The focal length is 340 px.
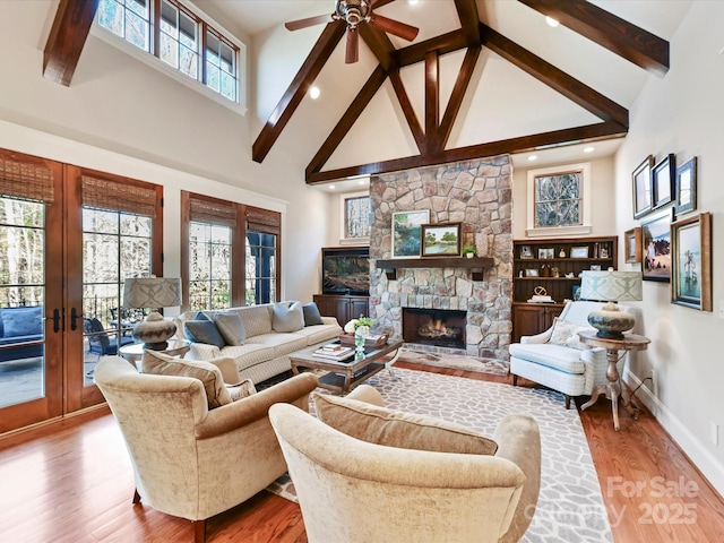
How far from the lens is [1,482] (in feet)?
7.26

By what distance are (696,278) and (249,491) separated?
3286 mm

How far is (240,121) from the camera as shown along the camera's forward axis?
16.7 ft

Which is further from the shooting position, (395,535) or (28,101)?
(28,101)

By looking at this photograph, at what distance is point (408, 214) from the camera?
568 cm

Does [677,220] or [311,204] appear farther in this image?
[311,204]

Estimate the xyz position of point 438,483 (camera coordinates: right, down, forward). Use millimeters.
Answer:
(185, 514, 817)

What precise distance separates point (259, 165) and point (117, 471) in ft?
14.5

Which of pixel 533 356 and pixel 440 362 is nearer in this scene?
pixel 533 356

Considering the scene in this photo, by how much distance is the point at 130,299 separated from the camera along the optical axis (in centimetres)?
289

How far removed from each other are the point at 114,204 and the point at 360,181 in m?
3.99

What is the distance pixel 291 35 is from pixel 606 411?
606 cm

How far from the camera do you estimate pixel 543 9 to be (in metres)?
3.37

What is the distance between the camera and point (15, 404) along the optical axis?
2.93 m

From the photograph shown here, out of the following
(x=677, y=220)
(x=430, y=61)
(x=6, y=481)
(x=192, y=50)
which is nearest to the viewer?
(x=6, y=481)

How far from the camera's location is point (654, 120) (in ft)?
10.8

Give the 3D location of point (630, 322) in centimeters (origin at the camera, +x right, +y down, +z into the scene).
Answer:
(241, 46, 303)

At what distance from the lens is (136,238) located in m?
3.83

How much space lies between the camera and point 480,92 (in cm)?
517

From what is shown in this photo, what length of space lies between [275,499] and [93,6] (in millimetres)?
4289

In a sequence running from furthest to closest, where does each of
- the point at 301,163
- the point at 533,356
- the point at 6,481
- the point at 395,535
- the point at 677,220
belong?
1. the point at 301,163
2. the point at 533,356
3. the point at 677,220
4. the point at 6,481
5. the point at 395,535

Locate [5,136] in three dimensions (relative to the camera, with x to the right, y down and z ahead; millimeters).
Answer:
(-3014, -1142, 2848)

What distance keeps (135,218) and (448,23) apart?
497 cm
